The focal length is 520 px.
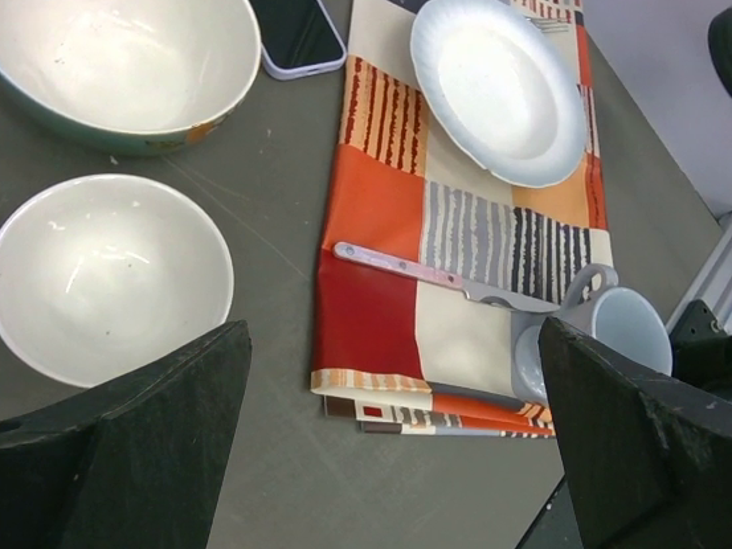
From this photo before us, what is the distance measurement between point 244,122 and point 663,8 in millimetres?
562

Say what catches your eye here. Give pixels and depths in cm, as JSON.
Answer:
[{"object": "small bowl", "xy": [106, 271], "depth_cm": 31.3}, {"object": "phone", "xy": [283, 8], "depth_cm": 43.0}]

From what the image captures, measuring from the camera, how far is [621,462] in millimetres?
93

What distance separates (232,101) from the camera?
314 millimetres

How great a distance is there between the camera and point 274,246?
38.0 cm

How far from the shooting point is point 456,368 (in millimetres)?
410

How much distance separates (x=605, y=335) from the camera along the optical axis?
16.12 inches

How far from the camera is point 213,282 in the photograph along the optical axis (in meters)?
0.302

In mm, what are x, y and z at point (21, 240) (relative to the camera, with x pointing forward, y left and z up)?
(262, 171, 17)

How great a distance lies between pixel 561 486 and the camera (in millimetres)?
431

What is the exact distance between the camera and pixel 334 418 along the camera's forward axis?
36.4cm

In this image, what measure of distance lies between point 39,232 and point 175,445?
0.726 ft

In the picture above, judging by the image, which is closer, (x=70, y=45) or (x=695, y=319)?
(x=70, y=45)

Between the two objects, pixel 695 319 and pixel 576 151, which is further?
pixel 695 319

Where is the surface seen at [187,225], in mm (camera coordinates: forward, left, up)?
(304, 103, 28)

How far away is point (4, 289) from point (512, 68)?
474mm

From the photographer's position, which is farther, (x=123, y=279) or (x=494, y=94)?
(x=494, y=94)

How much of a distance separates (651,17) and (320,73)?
47.7cm
